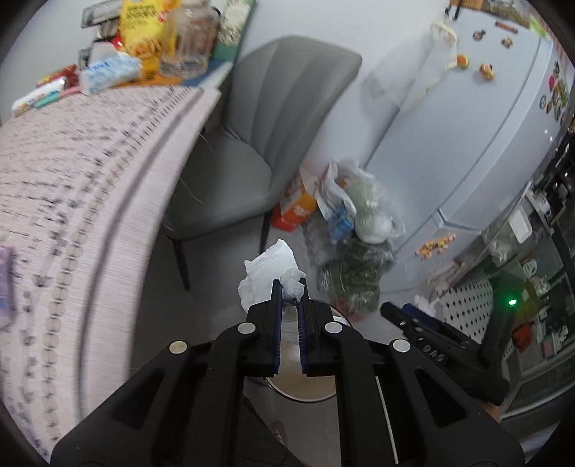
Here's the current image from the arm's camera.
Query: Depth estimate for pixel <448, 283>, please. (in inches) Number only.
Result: 45.8
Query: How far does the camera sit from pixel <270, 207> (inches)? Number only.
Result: 26.1
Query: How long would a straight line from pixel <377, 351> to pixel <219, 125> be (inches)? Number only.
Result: 36.3
